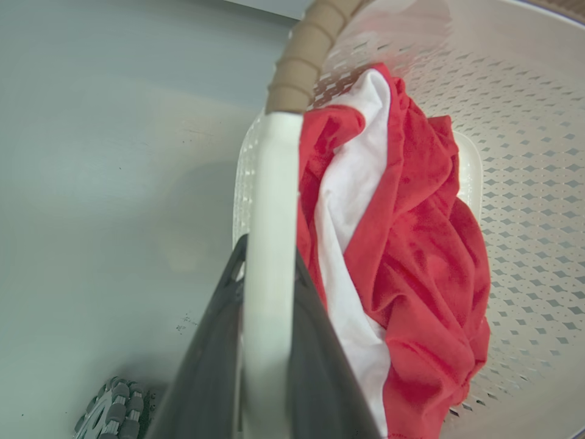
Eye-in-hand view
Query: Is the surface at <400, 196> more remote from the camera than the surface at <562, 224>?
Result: nope
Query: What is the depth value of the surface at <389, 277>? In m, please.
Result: 0.174 metres
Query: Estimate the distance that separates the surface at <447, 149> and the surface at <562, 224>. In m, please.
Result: 0.137 metres
